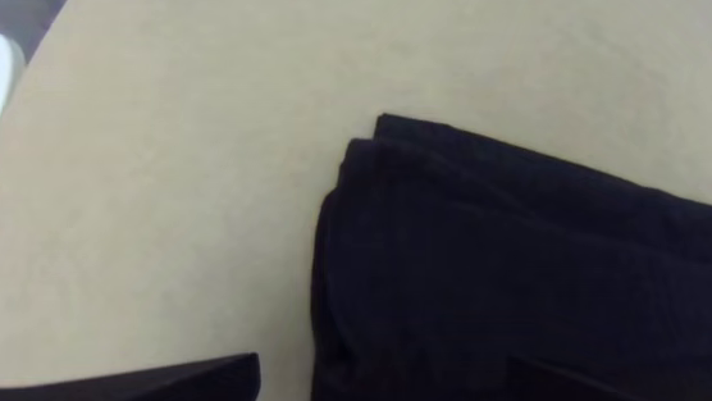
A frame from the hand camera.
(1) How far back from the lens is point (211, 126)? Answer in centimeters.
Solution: Close to 17.3 centimeters.
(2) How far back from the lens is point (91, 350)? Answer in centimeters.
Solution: Close to 14.6 centimeters.
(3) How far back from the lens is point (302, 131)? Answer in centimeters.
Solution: Close to 17.4 centimeters.
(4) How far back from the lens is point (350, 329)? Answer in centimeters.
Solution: Close to 14.3 centimeters.
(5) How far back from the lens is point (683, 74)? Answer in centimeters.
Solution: Close to 20.3 centimeters.
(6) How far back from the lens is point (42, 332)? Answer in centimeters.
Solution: Close to 14.6 centimeters.
